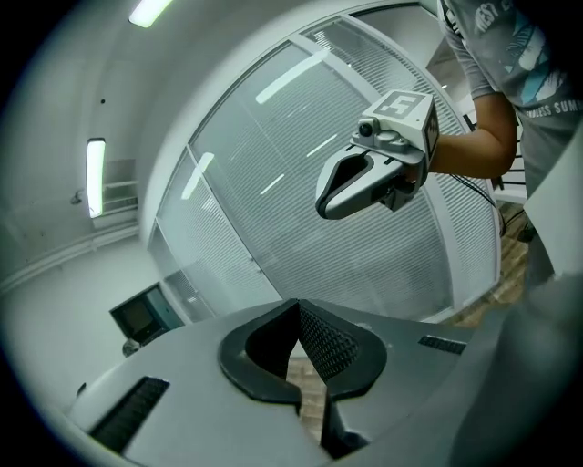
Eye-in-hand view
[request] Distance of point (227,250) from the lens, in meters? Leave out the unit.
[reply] 1.124
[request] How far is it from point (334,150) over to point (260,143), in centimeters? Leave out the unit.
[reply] 46.7
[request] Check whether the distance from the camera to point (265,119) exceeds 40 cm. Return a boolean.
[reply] true
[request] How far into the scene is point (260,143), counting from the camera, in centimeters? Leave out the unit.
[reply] 78.6
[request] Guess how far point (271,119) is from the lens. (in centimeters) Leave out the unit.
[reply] 71.8
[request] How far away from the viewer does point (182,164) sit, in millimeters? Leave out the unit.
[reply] 1025
